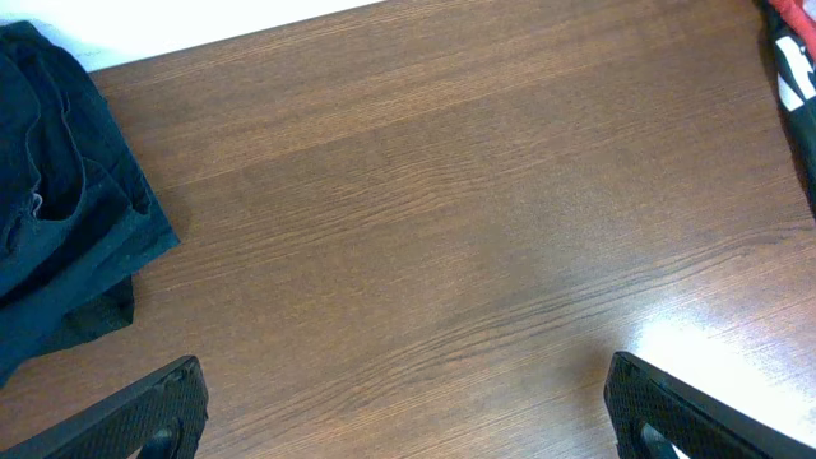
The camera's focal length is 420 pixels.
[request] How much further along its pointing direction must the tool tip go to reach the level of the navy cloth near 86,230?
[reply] 25.9 cm
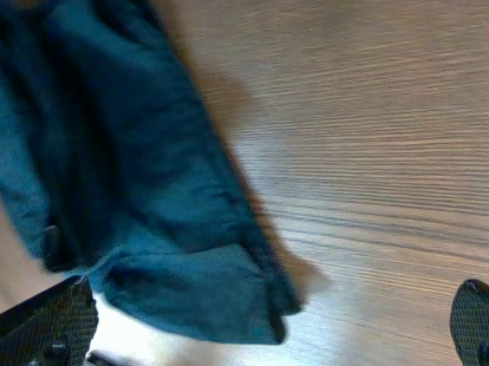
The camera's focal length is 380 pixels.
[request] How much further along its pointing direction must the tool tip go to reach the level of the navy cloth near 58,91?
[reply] 18.9 cm
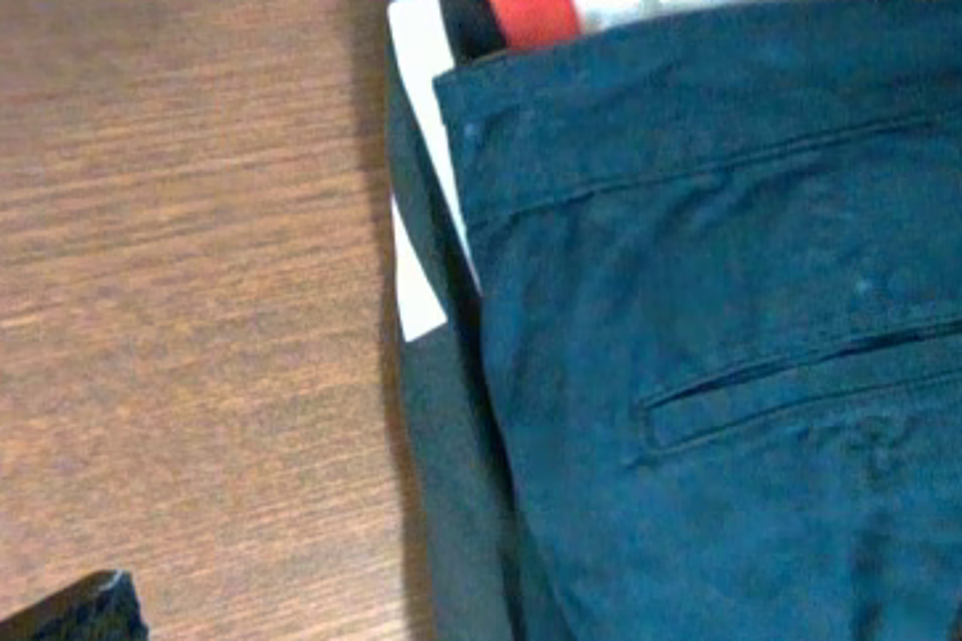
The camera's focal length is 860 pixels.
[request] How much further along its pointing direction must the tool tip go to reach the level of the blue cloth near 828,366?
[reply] 13.6 cm
